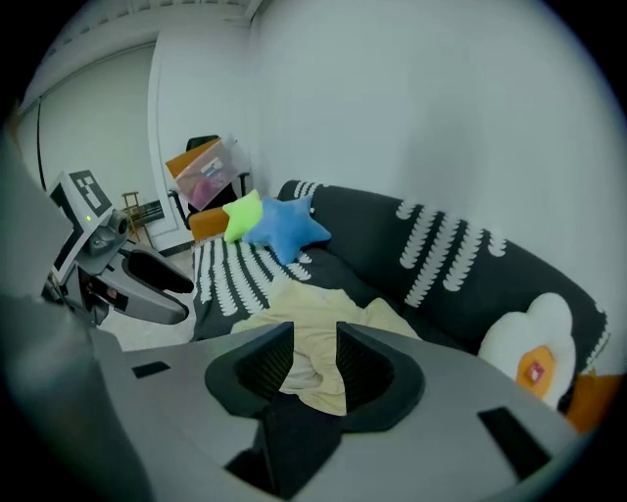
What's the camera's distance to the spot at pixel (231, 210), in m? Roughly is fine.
Looks like 0.70 m.
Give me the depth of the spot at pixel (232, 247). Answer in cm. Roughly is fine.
67 cm from the camera.
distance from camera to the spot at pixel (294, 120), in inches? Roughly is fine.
That's 28 in.
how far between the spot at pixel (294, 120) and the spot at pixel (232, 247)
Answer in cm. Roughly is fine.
Close to 82 cm.
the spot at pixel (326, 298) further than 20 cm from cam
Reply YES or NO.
YES.
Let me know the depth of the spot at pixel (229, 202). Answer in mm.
Roughly 1176 mm.
